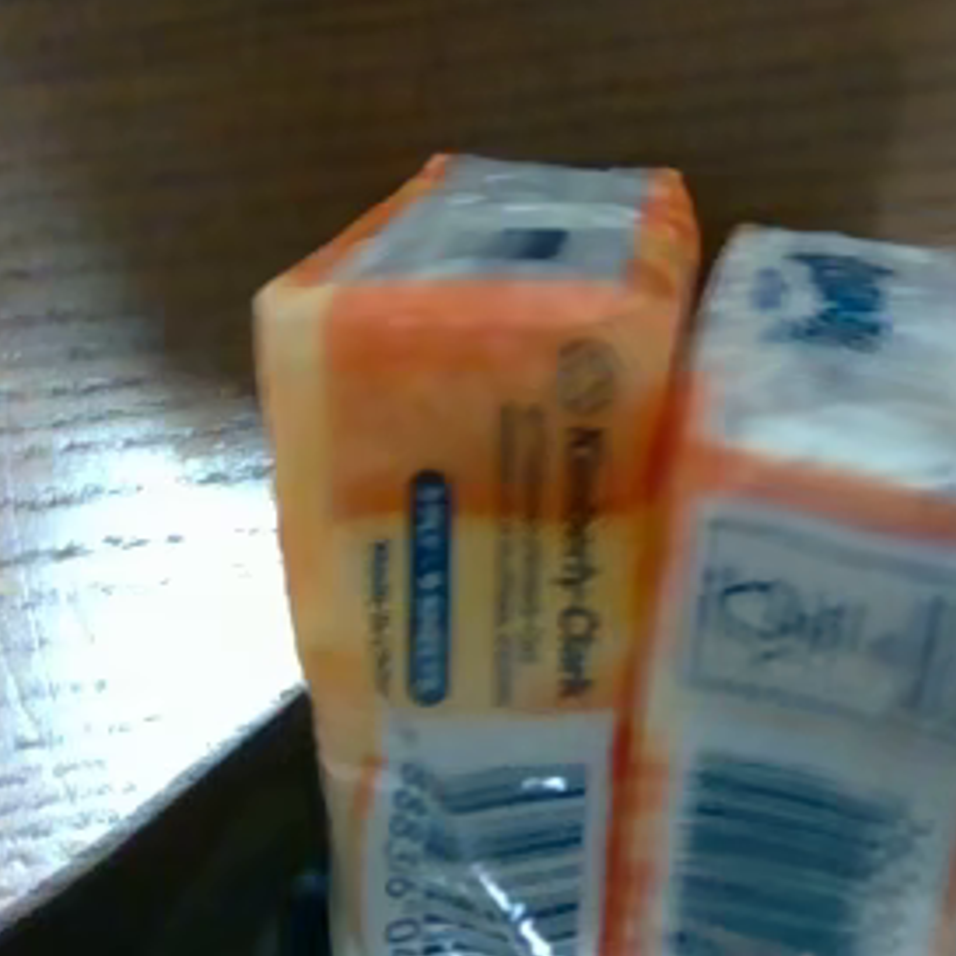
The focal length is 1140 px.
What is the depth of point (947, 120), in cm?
12.2
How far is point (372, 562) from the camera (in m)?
0.06
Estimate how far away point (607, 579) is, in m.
0.06
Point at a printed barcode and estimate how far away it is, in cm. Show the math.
Location: (796, 849)
Opposite edges: (681, 854), (901, 873)
Apparent size = sqrt((901 - 681)^2 + (873 - 854)^2) = 221 px
Physical size ≈ 1.2 cm
Distance from the camera = focal length * physical size / apparent size = 1140 * 1.2 / 221 = 6.2 cm
